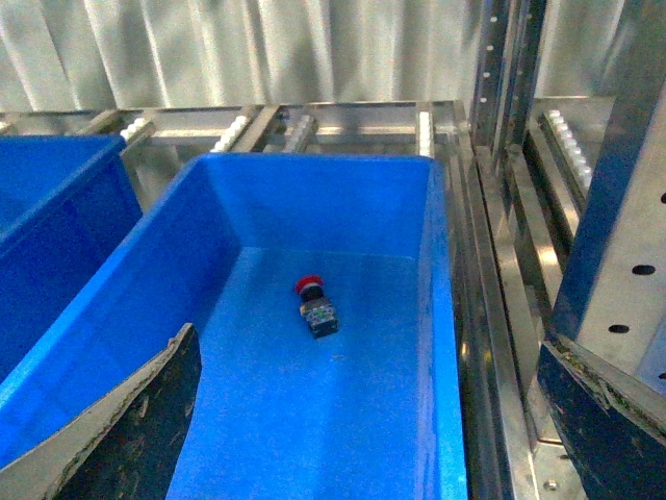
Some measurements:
The range from the camera to the surface at 112,422 is 3 inches.
The estimated distance from the surface at 88,234 to the surface at 112,422 is 23 inches.
Seen from the camera, the surface at 460,131 lies at a depth of 38 inches.
The estimated depth of the surface at 416,401 from the camera is 18 inches.
The range from the camera to the surface at 88,234 is 23 inches.
The surface at 548,217 appears at a camera distance of 30 inches.
From the lens, the surface at 594,317 is about 11 inches away.
